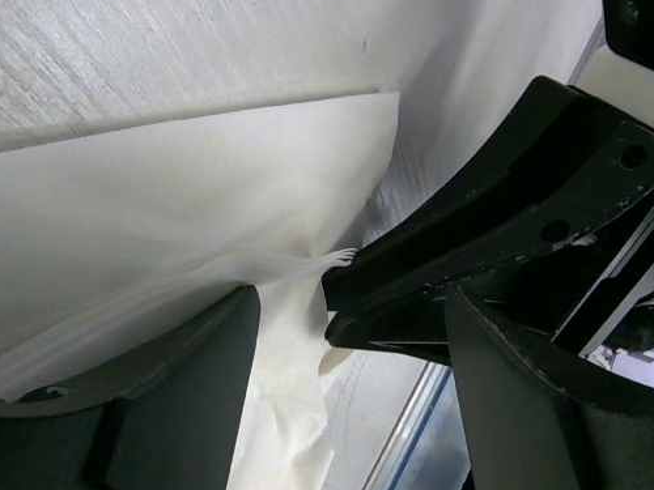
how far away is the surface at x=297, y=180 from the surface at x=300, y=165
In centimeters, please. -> 0.5 centimeters
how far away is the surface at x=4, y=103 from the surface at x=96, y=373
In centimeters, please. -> 4.7 centimeters
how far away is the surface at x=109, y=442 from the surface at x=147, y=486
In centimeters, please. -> 1.6 centimeters
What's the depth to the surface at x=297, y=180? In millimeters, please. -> 160 millimeters
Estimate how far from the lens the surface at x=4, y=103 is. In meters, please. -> 0.086 meters
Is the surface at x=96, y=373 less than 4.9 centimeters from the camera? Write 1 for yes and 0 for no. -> 0
